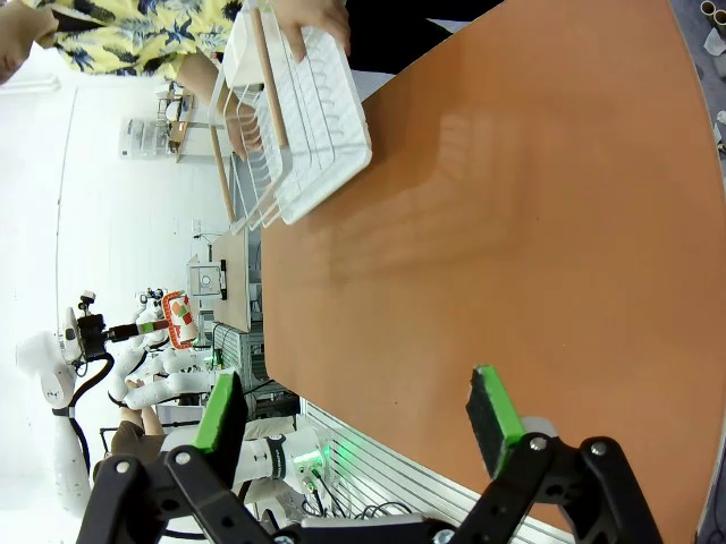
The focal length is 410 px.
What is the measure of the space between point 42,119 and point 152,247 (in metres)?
1.95

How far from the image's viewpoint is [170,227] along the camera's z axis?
12.685ft

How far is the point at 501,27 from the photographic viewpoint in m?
0.41

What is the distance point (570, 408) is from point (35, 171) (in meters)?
4.64

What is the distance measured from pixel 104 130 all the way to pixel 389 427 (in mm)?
4354

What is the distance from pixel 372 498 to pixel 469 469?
0.46 meters

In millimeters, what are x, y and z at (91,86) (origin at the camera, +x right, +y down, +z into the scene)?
(-2932, -2083, 3377)

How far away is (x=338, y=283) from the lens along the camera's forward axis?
0.79 m

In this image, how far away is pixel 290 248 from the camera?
3.374 feet

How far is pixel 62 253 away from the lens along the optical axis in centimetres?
326.9

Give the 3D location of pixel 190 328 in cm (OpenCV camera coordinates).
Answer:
(-40.2, 11.1, 88.9)

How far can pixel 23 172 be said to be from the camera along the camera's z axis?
3.03 meters

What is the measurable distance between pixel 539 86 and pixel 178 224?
4.12 meters

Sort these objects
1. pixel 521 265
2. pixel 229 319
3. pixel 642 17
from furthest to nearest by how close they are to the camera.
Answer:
pixel 229 319 > pixel 521 265 > pixel 642 17

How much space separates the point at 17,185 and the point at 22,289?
106.3 cm

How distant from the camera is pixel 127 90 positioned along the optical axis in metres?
3.60

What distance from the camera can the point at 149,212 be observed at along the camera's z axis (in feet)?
12.30

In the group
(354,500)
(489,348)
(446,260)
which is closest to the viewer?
(489,348)

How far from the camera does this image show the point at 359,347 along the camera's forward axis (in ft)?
2.34

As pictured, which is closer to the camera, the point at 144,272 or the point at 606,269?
the point at 606,269

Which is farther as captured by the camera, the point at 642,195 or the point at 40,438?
the point at 40,438

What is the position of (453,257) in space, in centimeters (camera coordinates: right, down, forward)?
(11.2, -2.8, 50.5)

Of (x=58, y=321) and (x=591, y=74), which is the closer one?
(x=591, y=74)
